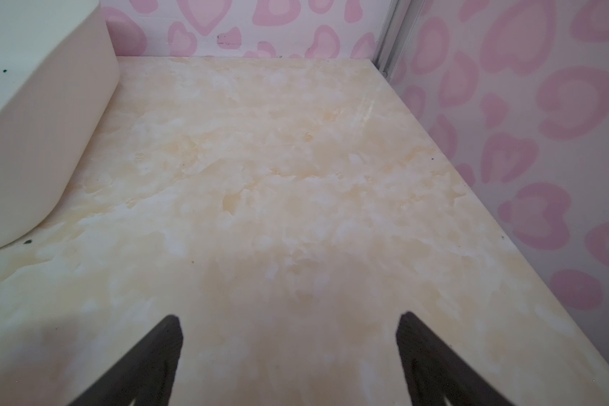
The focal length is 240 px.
Horizontal alignment with the shallow cream-white plastic storage box at <31, 69> requires moving which way, left or right?

left

how much further does the gripper need to advance to be level with the shallow cream-white plastic storage box at <31, 69>
Use centimetres.

10.7 centimeters

In image space from the wrist cam, does the gripper go up or down toward the shallow cream-white plastic storage box at <31, 69>?

up

